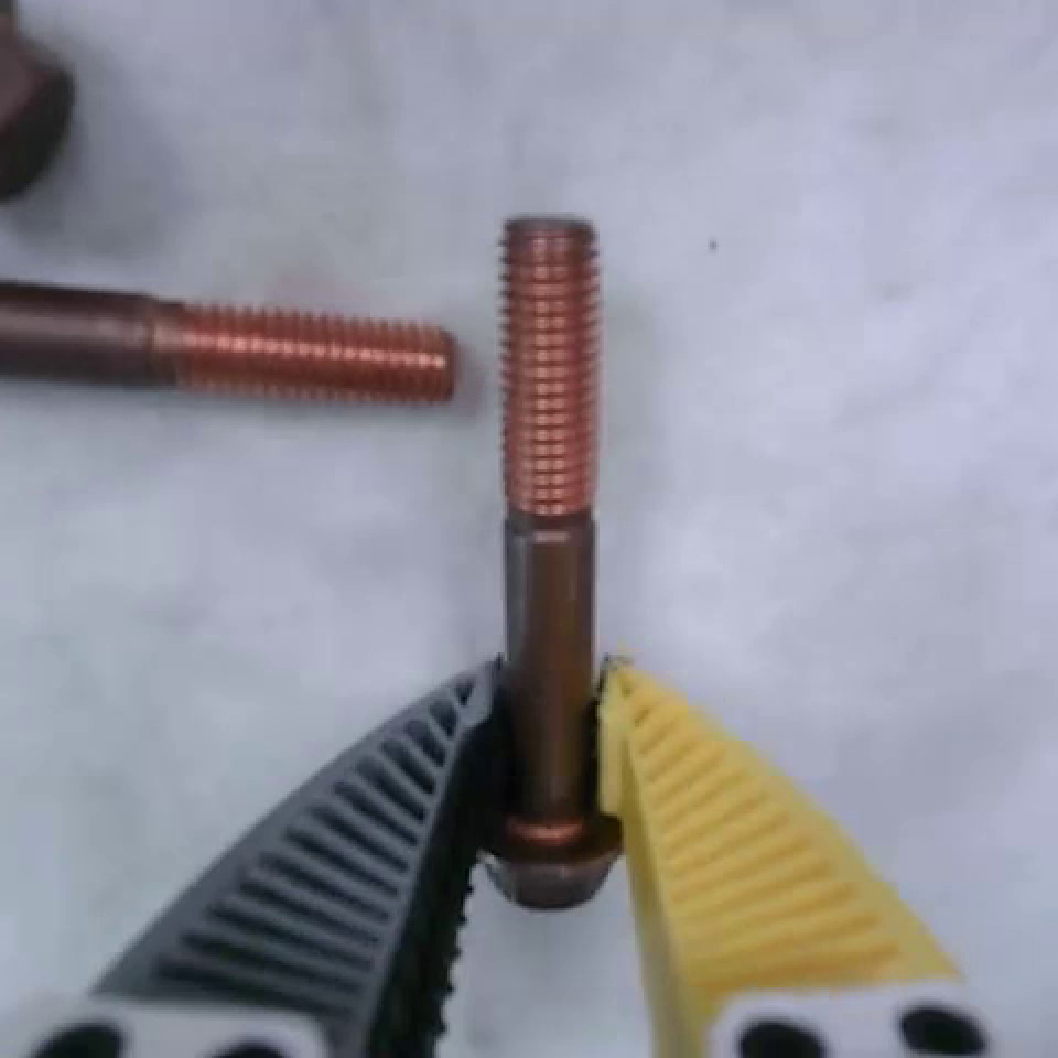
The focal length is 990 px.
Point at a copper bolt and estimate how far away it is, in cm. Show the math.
Pixel: (554, 849)
Opposite edges: (555, 219), (555, 907)
Apparent size = 907 - 219 = 688 px
Actual size ≈ 7.9 cm
Depth = focal length * actual size / apparent size = 990 * 7.9 / 688 = 11.4 cm
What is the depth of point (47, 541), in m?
0.12
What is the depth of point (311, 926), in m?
0.09
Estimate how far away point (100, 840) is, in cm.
13.3
